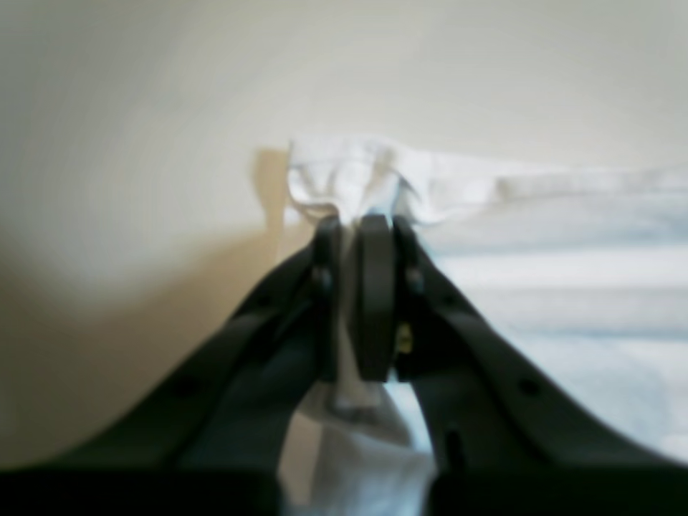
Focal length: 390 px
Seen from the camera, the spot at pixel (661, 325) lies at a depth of 0.126m.
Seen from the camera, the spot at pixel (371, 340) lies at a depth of 0.097m.
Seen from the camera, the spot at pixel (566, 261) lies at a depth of 0.128m.
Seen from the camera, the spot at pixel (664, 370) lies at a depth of 0.126m.
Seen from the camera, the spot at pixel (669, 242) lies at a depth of 0.125m.
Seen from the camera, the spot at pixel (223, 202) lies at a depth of 0.138m.
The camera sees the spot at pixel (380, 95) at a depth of 0.136m.
